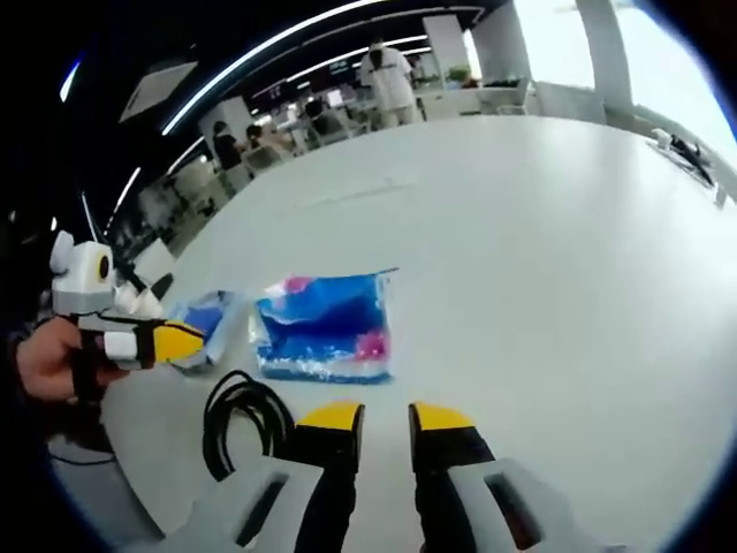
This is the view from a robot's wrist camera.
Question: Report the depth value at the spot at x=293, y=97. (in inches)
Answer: 97

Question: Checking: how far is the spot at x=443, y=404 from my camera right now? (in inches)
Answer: 6

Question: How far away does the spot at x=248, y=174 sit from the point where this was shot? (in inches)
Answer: 107

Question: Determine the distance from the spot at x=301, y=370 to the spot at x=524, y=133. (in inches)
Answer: 28

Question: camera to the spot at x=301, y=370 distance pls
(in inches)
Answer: 7

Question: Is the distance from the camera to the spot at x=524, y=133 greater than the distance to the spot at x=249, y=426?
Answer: Yes.

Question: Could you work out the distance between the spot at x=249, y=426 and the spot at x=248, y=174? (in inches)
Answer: 137

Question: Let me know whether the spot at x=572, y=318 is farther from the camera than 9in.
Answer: No.

